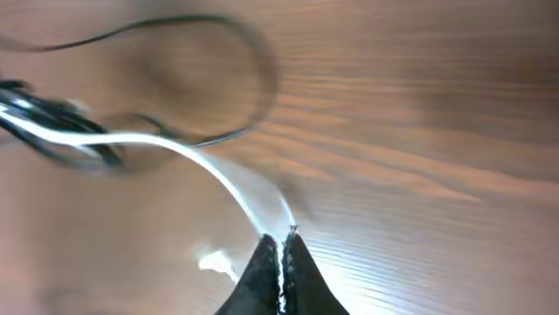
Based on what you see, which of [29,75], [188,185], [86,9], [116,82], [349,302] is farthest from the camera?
[29,75]

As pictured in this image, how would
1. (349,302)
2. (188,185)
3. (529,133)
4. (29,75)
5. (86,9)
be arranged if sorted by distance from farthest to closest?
1. (29,75)
2. (86,9)
3. (188,185)
4. (349,302)
5. (529,133)

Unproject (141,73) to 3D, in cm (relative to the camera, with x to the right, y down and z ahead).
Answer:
(-16.6, -10.1, 35.0)

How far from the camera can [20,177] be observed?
423mm

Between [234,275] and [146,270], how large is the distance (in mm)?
112

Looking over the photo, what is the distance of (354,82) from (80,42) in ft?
1.249

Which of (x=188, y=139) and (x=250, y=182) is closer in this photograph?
(x=250, y=182)

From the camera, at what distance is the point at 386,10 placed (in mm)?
250

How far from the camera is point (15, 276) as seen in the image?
0.407 m

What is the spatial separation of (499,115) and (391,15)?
11.6cm

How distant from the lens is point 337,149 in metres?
0.255

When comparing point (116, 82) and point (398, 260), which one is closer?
point (398, 260)

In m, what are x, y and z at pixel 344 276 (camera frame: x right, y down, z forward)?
(0.053, 0.098, 0.243)

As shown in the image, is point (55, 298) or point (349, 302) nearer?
point (349, 302)

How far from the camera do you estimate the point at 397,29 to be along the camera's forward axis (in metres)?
0.246

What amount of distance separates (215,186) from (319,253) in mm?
121

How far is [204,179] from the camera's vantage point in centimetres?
30.3

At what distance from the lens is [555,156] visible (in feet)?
0.656

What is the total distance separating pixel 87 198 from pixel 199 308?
0.669 feet

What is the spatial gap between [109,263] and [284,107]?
27.5 cm

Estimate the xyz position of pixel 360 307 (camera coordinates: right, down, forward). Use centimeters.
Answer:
(6.5, 12.0, 23.6)

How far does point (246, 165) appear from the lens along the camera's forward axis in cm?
28.6

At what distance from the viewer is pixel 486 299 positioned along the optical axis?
206 mm
